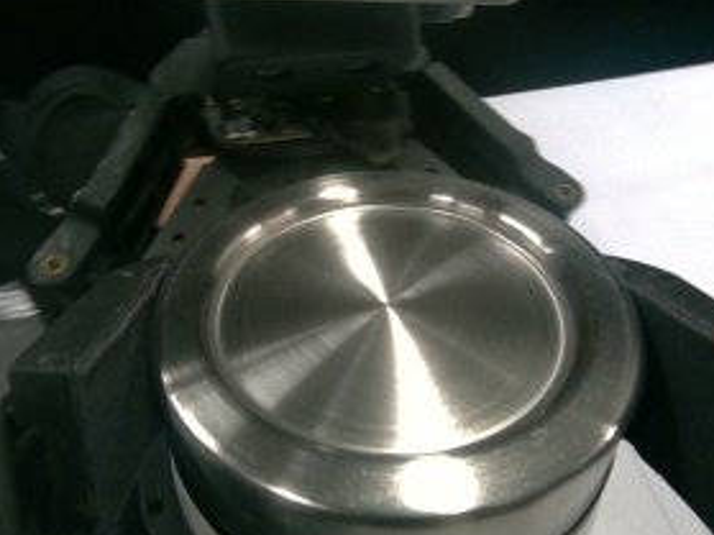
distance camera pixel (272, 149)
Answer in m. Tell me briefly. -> It's about 0.133 m away.
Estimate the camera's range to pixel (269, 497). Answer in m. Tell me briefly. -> I'd estimate 0.061 m.
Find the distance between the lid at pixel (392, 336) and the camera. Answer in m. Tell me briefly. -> That's 0.075 m.
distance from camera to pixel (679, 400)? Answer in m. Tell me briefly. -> Maybe 0.077 m.
